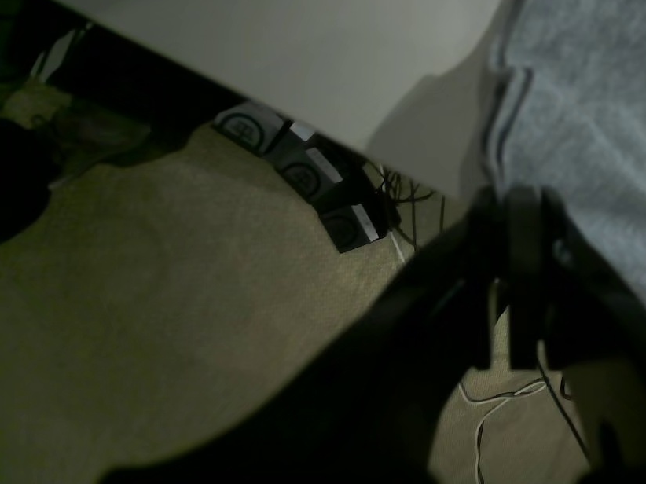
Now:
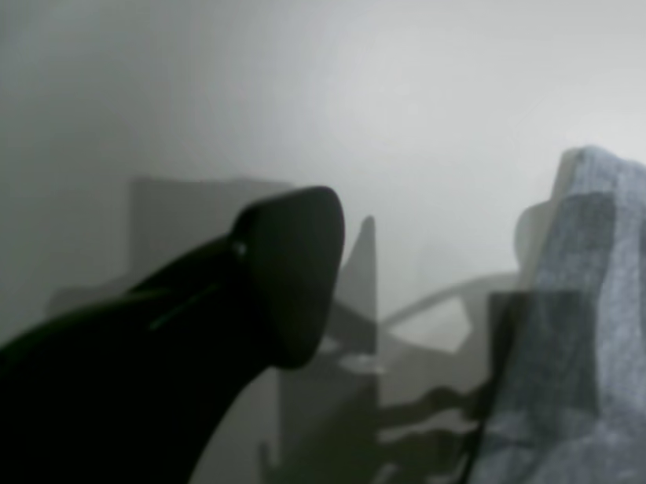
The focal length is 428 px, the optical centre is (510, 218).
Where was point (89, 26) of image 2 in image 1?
out of view
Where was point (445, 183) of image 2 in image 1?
out of view
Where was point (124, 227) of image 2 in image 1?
out of view
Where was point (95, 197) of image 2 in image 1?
out of view
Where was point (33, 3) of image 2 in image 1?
out of view
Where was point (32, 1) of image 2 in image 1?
out of view
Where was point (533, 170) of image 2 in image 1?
out of view
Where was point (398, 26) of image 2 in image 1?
out of view
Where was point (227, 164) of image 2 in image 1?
out of view
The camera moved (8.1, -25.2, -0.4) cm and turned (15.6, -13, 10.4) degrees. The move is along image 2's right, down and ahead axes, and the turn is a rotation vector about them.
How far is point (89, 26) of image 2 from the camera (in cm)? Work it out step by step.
Same point in image 1: out of view, so can't triangulate
Estimated depth ≈ 14.7 cm
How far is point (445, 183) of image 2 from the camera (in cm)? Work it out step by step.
Same point in image 1: out of view, so can't triangulate
Estimated depth ≈ 15.2 cm
